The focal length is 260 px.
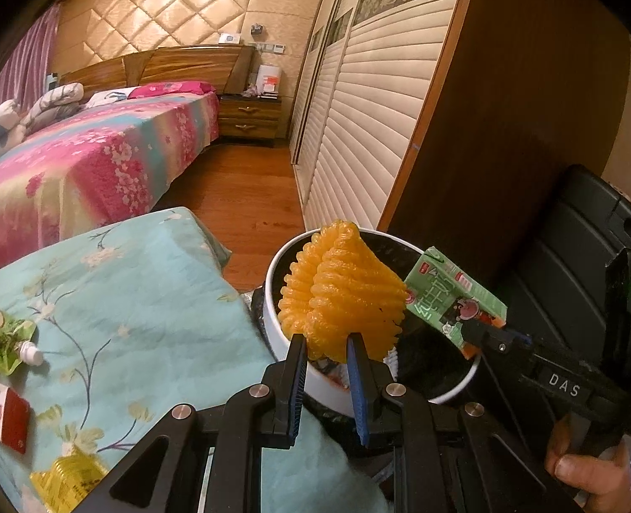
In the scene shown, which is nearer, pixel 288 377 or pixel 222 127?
pixel 288 377

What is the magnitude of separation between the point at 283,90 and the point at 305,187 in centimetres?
117.9

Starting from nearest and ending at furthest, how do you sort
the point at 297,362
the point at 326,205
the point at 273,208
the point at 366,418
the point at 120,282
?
the point at 366,418 → the point at 297,362 → the point at 120,282 → the point at 326,205 → the point at 273,208

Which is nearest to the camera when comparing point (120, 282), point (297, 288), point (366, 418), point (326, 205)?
point (366, 418)

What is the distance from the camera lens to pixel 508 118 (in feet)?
0.919

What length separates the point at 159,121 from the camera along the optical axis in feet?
2.743

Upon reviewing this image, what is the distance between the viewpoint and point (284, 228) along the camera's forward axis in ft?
4.037

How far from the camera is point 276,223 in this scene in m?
1.249

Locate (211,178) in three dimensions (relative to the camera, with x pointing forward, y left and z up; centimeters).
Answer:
(145.9, 61.8, 46.8)

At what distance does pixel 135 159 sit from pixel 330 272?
874 mm

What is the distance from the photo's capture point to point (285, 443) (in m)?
0.062

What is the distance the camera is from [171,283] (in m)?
0.214

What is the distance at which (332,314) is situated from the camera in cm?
11.6

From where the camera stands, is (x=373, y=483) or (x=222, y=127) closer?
(x=373, y=483)

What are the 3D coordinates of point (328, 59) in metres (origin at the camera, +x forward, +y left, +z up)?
(1.098, -0.055, 1.019)

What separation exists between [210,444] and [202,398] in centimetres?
10.0

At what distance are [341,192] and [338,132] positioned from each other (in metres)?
0.232

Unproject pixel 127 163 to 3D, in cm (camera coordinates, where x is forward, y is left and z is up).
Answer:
(63.5, 57.7, 29.7)

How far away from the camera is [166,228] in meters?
0.272

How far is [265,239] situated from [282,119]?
1359mm

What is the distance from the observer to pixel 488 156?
1.063 ft

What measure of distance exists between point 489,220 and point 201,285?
1.464 ft

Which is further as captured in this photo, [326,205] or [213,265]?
[326,205]
